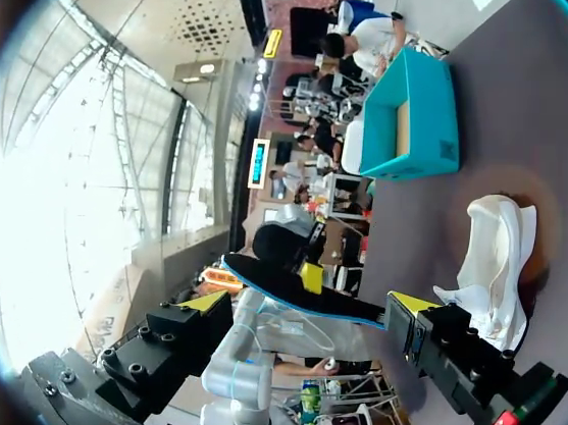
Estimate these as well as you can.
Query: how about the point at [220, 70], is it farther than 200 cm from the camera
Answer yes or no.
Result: yes
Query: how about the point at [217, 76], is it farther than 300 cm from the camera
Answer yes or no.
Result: yes
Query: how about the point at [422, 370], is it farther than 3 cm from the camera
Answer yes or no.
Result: yes
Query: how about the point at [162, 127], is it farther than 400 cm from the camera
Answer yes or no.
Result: yes
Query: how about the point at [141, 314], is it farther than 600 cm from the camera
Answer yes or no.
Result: no
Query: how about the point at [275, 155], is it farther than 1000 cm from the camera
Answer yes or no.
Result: no
